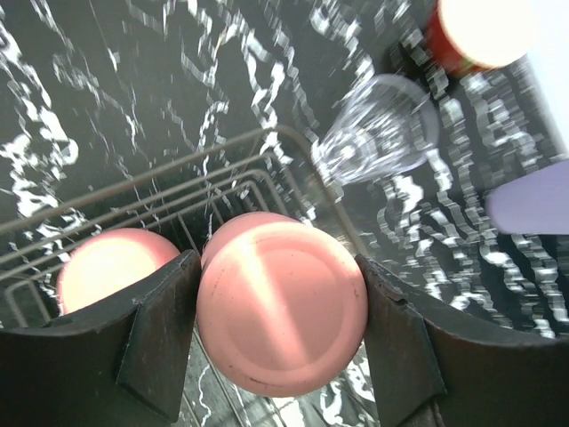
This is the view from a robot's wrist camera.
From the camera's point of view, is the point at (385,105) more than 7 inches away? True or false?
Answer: true
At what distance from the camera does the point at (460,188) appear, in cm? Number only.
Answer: 41.1
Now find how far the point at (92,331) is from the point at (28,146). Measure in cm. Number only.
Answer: 30.7
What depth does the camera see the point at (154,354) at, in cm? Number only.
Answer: 8.6
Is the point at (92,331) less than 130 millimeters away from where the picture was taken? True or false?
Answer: true
